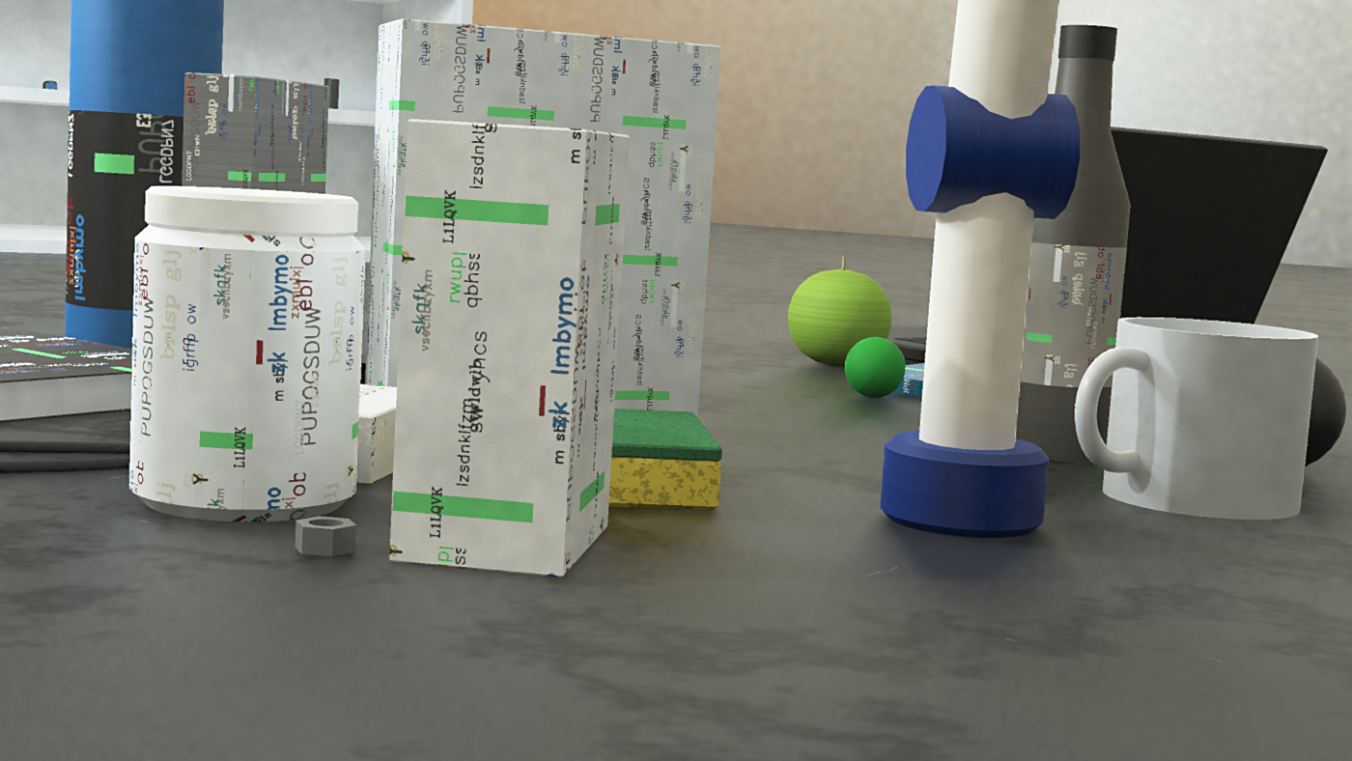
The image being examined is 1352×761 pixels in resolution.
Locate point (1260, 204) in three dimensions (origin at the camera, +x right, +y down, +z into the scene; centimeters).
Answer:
(47.6, -14.4, 144.4)

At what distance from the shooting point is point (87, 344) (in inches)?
40.46

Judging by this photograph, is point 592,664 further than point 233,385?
No

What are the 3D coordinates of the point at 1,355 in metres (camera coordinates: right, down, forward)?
(-0.363, -0.013, 0.954)

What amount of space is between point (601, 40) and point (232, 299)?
304mm

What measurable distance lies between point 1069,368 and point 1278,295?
1.873 metres

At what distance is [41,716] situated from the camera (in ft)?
1.449

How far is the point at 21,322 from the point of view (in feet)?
4.285

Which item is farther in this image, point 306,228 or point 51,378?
point 51,378

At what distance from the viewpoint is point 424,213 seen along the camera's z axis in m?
0.610

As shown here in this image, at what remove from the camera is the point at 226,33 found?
238.0 centimetres

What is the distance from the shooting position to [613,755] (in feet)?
1.437

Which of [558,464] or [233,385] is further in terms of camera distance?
[233,385]

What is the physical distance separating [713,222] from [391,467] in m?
3.678

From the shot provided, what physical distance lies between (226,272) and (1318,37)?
3751 mm

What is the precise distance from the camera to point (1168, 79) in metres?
4.075

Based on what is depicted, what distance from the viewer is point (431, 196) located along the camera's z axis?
0.609 metres
